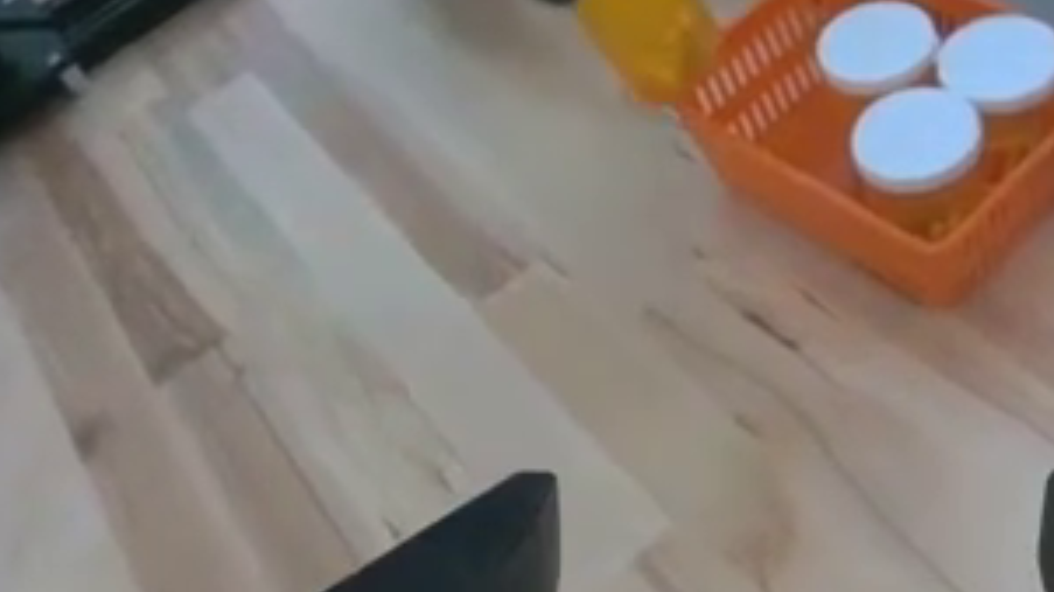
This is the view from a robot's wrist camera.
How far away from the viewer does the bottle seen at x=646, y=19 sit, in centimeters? 37.0 centimetres.
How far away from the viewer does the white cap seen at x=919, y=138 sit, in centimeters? 39.6 centimetres.
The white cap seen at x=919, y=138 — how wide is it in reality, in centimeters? 4.5 centimetres.
